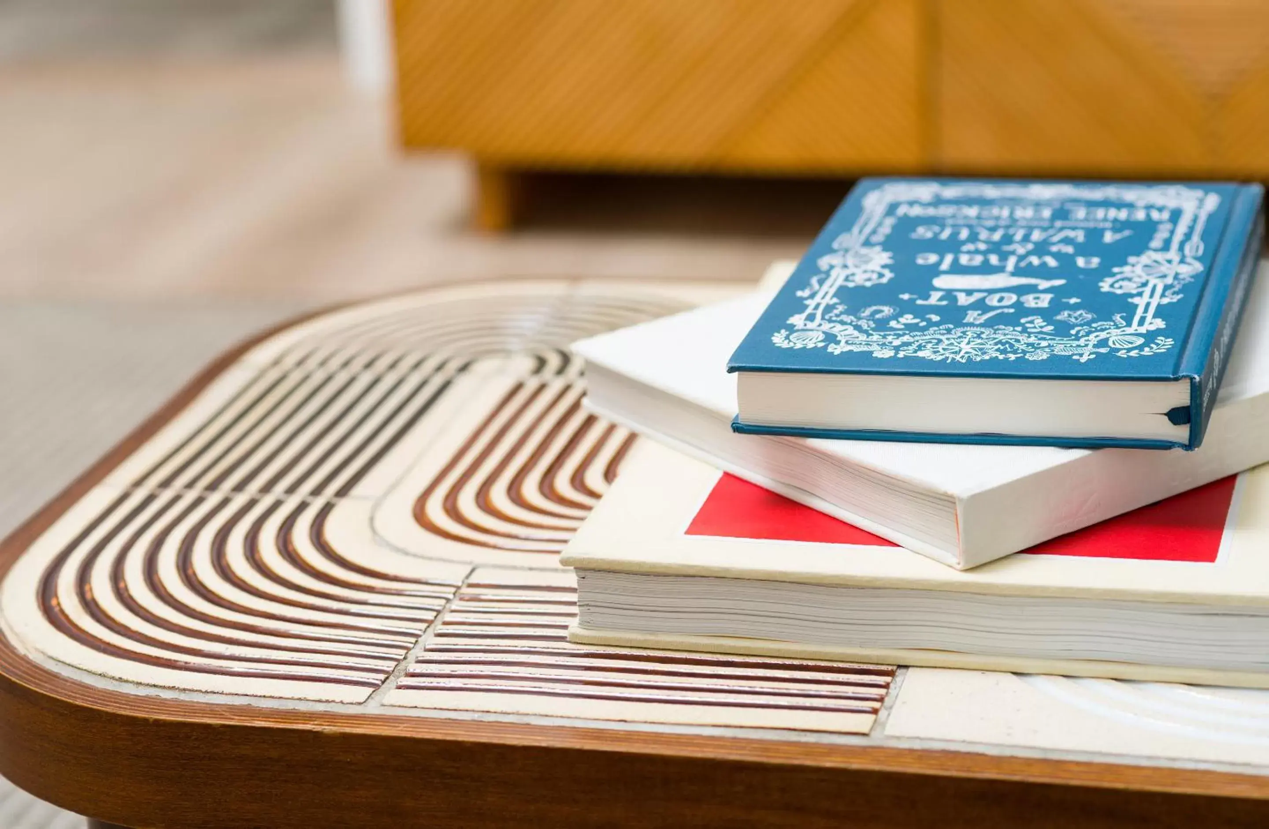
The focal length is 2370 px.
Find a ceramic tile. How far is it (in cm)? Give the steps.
Pixel: (614, 682)
Opposite edges: (428, 644), (877, 708)
Size in pixels = sqrt((877 - 428)^2 + (708 - 644)^2) = 454 px
Real size: about 18.5 cm
Distance from the camera = focal length * real size / size in pixels = 2370 * 18.5 / 454 = 96.6 cm
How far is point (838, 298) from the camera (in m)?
1.065
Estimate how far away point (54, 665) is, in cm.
100.4
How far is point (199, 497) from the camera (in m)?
1.175
